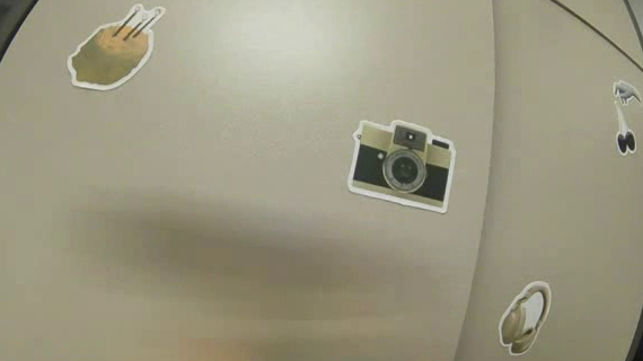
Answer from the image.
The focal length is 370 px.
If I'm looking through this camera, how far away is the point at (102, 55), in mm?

Depth: 131 millimetres.

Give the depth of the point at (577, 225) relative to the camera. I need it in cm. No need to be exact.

Close to 22 centimetres.

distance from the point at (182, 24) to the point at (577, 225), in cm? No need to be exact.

roughly 29 centimetres

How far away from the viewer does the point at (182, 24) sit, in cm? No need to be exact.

Its depth is about 14 centimetres.

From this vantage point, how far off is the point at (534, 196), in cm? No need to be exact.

It's about 20 centimetres away.

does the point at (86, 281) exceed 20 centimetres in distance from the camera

No

